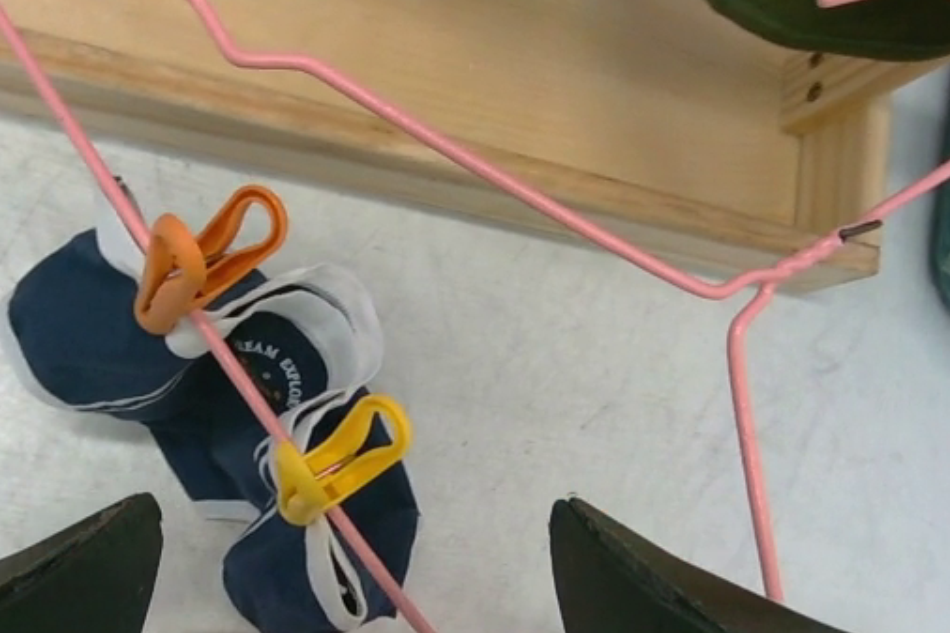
With y growing downward, would a filter keeping objects whose y is smaller than the y of the yellow clip near column 321, row 476 keep the orange plastic clip near column 192, row 269?
=> Yes.
Using clock directions with 12 straight ahead, is the orange plastic clip near column 192, row 269 nearer 9 o'clock or 3 o'clock for someone behind the camera facing the same way?
=> 9 o'clock.
